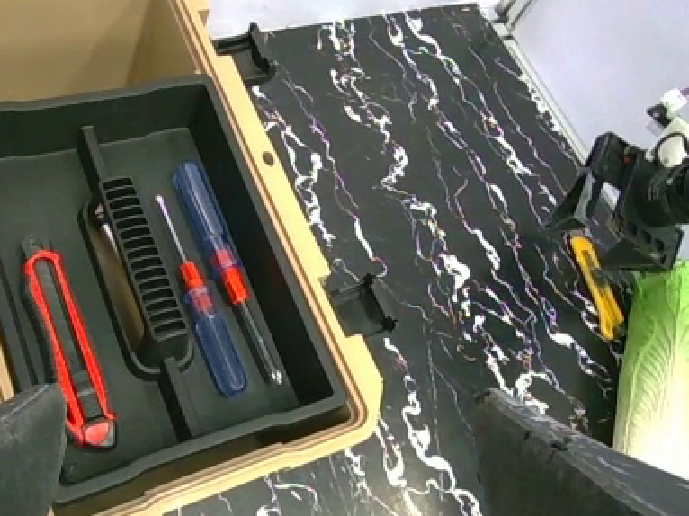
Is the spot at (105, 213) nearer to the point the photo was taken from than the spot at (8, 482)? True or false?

false

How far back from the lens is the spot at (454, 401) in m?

0.707

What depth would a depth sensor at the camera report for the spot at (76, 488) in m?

0.385

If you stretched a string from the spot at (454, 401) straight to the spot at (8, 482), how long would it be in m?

0.627

